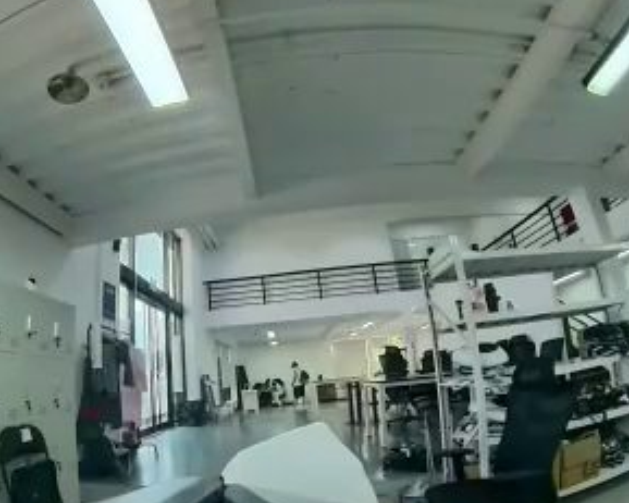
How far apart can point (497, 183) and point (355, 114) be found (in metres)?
1.608

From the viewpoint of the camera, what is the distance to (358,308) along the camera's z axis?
15.752 ft

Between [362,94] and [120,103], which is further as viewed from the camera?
[362,94]

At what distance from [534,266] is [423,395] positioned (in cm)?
250.2

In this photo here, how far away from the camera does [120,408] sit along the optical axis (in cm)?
258.4

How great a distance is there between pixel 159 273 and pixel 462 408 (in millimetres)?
4178

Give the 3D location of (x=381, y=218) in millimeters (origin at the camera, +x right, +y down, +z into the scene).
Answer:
(1056, -517, 5348)

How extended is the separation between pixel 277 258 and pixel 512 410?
372.2 cm

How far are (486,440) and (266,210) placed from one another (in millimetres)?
2339

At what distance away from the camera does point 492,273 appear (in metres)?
2.657

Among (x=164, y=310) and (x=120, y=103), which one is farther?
(x=164, y=310)

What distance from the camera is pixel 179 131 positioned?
2.131 metres

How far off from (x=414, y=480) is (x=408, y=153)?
2569 mm

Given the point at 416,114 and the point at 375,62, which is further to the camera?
the point at 416,114

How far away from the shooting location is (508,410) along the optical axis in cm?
170.8

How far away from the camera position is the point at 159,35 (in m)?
1.155

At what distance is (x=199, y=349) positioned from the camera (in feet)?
13.878

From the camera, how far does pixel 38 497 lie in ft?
3.698

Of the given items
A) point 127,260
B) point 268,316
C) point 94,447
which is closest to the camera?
point 94,447

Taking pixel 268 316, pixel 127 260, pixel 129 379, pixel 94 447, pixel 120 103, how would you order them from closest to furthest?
pixel 120 103 < pixel 94 447 < pixel 129 379 < pixel 127 260 < pixel 268 316

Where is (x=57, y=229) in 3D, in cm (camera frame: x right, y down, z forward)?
(-230.4, -30.3, 246.4)

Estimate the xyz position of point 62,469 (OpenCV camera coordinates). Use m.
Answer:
(-1.695, 1.468, 1.496)

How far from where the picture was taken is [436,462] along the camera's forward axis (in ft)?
7.486
